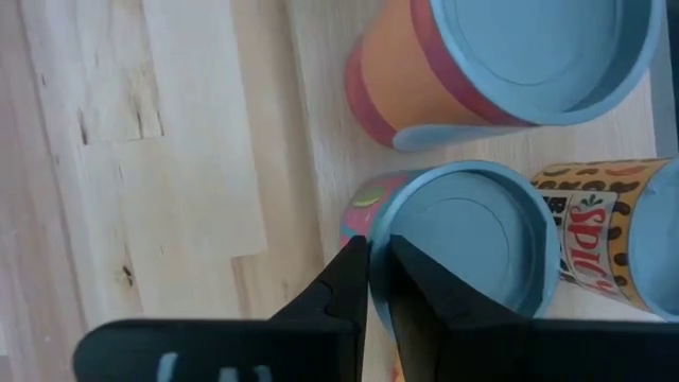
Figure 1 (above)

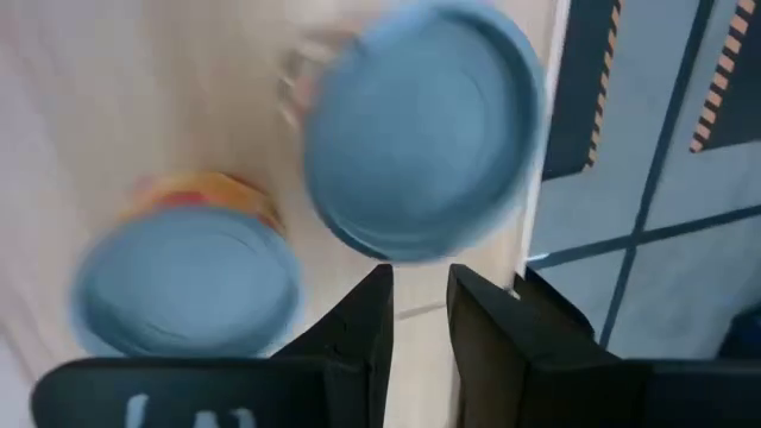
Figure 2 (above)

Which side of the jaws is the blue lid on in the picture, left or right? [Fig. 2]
Left.
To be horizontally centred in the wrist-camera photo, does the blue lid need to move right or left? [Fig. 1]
Left.
